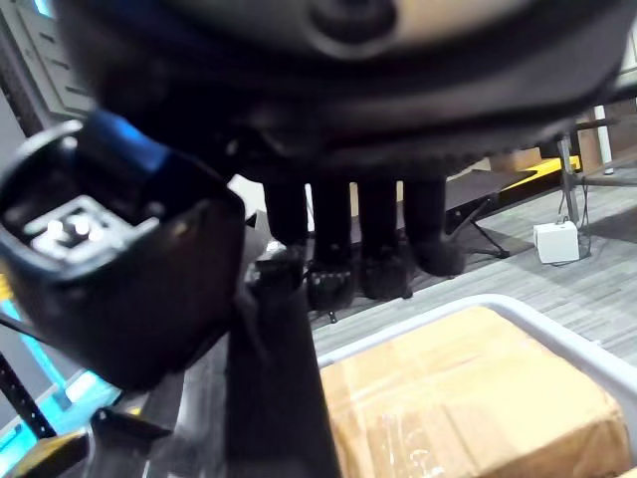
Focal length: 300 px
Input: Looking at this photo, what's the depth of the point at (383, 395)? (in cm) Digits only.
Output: 23.9
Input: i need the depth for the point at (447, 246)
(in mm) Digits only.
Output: 100
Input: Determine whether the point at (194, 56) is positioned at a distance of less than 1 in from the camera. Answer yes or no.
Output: No
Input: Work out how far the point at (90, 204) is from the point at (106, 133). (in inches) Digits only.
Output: 0.5
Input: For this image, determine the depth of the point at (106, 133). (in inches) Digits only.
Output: 2.1
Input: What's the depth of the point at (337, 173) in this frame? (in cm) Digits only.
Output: 6.8
